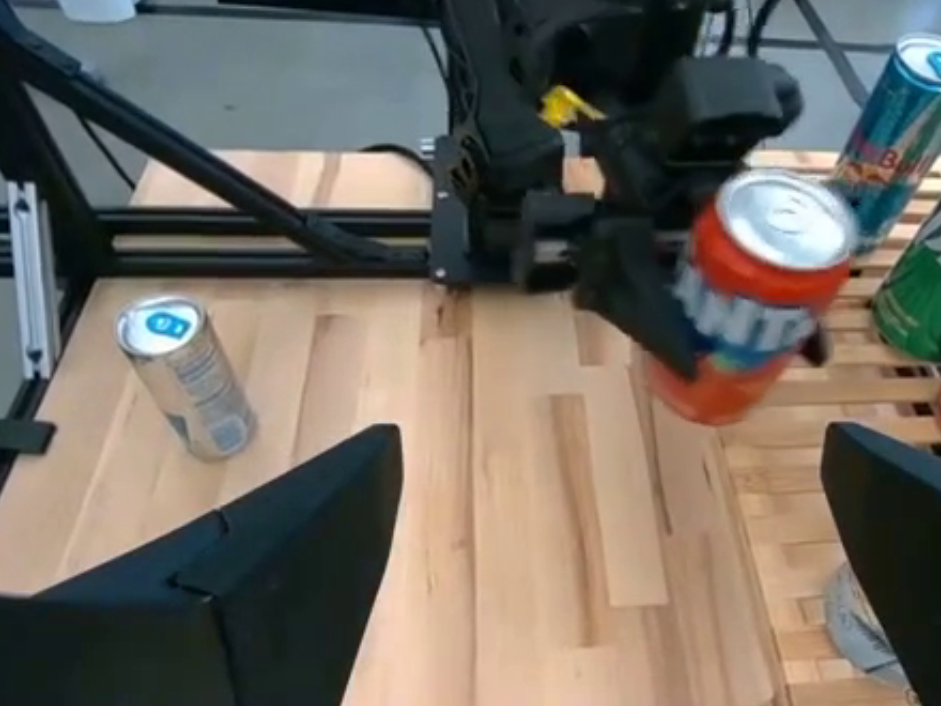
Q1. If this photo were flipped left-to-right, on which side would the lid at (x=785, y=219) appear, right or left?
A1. Left

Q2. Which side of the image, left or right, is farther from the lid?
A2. Left

